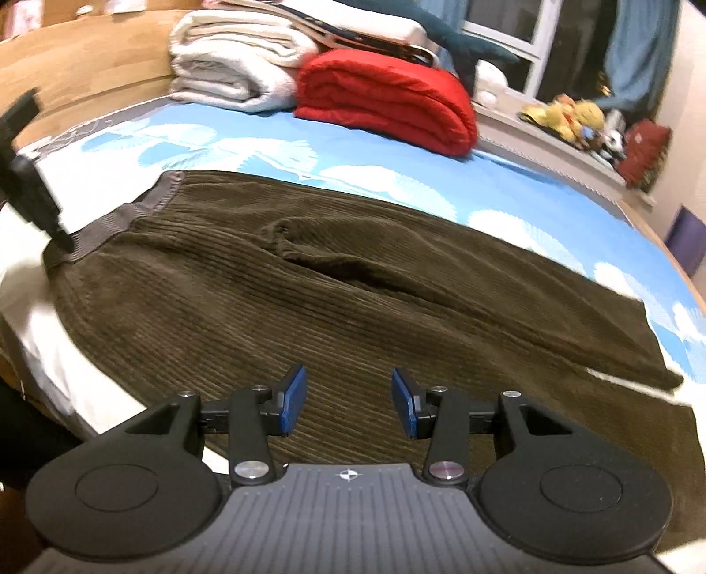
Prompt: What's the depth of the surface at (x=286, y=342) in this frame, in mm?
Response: The camera is 294 mm from the surface at (x=286, y=342).

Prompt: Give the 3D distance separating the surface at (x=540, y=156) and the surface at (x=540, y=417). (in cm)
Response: It's about 151.5 cm.

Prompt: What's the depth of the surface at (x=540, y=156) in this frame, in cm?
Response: Roughly 118.4 cm.

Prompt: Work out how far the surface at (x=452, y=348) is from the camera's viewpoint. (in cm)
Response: Roughly 31.6 cm.

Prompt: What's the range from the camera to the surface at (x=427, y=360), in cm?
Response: About 30.5 cm from the camera.

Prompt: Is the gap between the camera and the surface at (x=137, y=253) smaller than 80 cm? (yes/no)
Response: Yes

